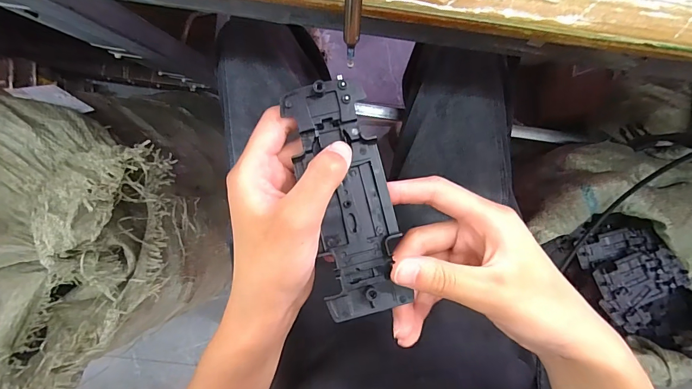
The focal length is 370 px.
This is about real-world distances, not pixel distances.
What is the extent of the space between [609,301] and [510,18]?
0.552 metres

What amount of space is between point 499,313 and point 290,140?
0.472 feet

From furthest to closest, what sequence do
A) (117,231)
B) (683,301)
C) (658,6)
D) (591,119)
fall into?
1. (591,119)
2. (683,301)
3. (117,231)
4. (658,6)

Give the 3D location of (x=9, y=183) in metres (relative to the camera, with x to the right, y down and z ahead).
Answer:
(-0.406, -0.013, 0.442)

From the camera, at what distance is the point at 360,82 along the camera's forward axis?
95.1cm

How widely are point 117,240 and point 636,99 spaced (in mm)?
785

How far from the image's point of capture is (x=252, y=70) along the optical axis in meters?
0.423

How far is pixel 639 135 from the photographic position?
1.654 feet

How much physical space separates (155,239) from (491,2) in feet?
1.462

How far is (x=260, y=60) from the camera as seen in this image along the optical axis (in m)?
0.420

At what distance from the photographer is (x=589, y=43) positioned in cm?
19.5

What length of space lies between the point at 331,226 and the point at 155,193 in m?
0.353

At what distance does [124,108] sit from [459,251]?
2.022 feet

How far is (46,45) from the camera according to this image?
94.4 cm

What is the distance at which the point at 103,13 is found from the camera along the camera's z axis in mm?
325

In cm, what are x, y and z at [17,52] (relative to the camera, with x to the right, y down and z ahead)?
(-80.1, -34.4, 89.3)

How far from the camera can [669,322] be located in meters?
0.621

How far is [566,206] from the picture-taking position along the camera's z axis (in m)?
0.505

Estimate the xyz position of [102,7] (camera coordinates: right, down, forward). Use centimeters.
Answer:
(-21.5, -16.5, 32.4)

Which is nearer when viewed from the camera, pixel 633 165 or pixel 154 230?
pixel 154 230

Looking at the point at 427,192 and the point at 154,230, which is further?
the point at 154,230

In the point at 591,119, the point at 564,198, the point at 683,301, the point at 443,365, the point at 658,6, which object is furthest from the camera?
the point at 591,119

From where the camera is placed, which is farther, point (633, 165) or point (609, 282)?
point (633, 165)
